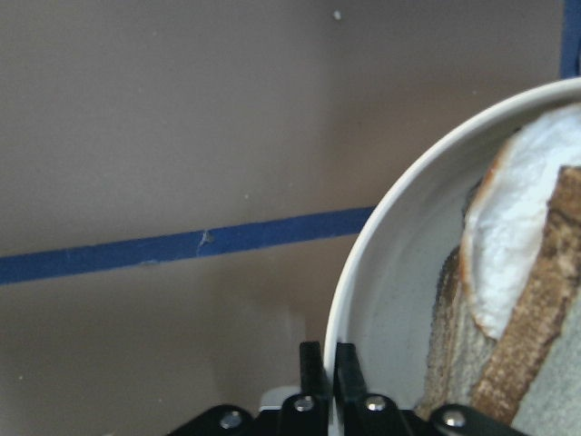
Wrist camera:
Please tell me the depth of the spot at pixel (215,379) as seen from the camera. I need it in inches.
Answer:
The depth is 6.5 inches.
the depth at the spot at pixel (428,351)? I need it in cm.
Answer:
It's 16.7 centimeters away.
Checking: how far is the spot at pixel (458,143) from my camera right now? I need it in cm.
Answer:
It's about 14.3 centimeters away.
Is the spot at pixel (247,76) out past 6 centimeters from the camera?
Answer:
Yep
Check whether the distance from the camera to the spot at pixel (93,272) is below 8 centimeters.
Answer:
Nope
